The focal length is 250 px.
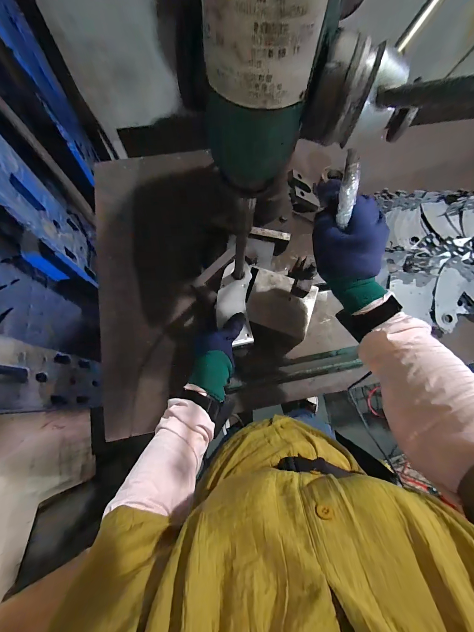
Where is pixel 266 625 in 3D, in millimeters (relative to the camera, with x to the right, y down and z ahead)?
(17, 184, 151)

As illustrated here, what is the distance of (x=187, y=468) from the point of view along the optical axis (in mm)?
344

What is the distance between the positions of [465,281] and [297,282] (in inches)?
19.64

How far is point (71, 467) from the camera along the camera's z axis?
3.055 feet

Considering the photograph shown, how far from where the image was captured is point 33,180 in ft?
2.068

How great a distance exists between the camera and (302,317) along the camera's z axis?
49.8 centimetres

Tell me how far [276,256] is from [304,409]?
883 mm

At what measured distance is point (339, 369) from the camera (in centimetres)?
58.6

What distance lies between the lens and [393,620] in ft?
0.481

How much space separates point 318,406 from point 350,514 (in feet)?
3.924

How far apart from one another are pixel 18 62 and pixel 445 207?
1191mm

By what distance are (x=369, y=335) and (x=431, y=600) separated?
237 millimetres

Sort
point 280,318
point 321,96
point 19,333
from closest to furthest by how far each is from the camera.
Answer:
point 321,96, point 280,318, point 19,333

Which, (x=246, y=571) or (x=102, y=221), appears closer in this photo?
(x=246, y=571)

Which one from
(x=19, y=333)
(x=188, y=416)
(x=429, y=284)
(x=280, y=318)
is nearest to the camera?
(x=188, y=416)

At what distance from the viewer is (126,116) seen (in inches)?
43.82

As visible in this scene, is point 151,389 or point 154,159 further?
point 154,159

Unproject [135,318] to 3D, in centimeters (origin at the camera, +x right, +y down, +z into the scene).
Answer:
(-25.0, 0.5, 62.4)

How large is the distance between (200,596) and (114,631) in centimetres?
7.4

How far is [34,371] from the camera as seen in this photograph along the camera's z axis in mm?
579

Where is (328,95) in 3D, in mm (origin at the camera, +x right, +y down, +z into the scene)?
(72, -173, 200)

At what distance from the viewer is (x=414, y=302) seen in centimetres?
64.2

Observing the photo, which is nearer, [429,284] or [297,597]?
[297,597]
